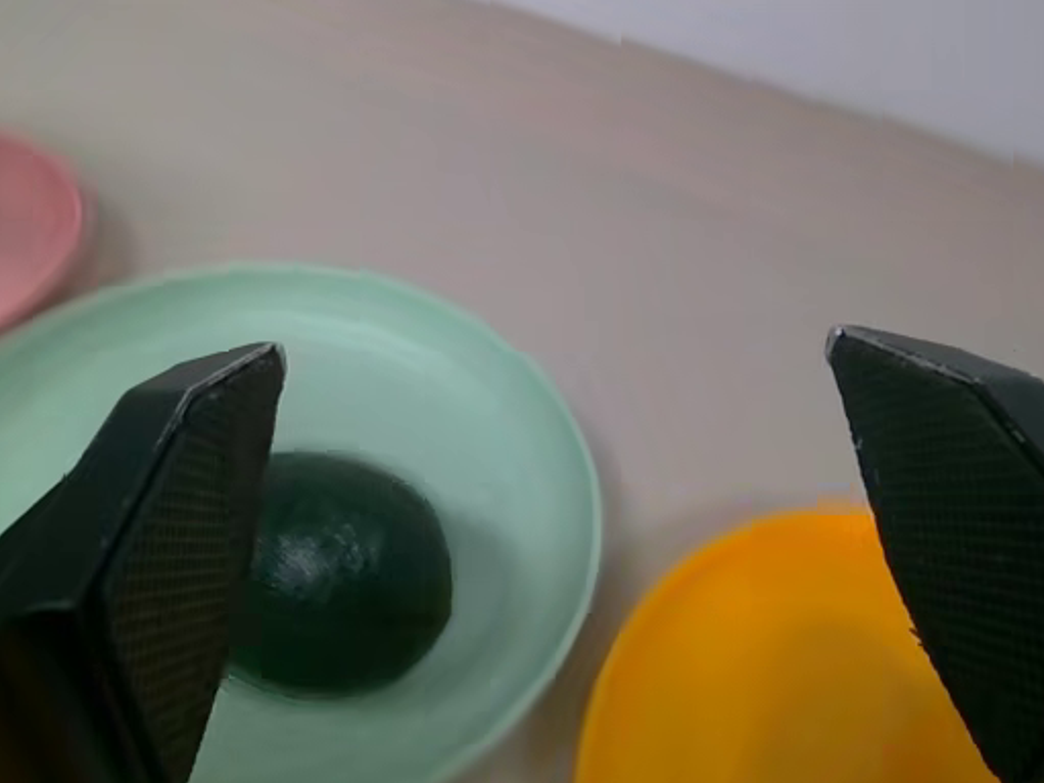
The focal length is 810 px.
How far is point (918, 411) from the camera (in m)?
0.08
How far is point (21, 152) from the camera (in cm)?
33.0
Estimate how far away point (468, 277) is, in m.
0.33
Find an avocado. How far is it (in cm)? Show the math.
Location: (336, 573)
Opposite edges: (324, 694), (375, 466)
Size in the image = sqrt((375 - 324)^2 + (694 - 466)^2) = 234 px
Physical size: about 5.1 cm
Distance = focal length * physical size / size in the image = 810 * 5.1 / 234 = 17.7 cm
